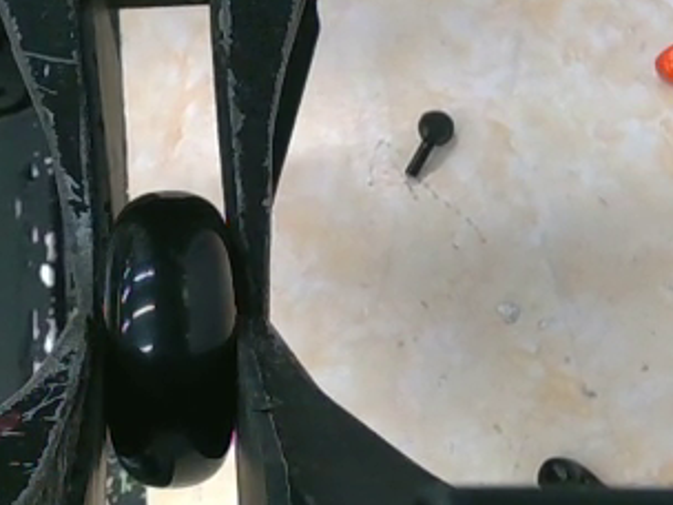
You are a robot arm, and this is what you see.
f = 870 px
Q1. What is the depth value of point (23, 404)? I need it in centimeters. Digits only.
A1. 10.0

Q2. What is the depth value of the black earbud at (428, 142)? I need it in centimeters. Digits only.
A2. 39.4

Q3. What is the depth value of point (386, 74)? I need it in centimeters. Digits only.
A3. 42.1

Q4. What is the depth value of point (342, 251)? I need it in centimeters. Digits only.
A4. 39.5

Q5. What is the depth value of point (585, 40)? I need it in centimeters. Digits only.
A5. 40.8

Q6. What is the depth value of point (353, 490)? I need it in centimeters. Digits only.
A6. 7.9

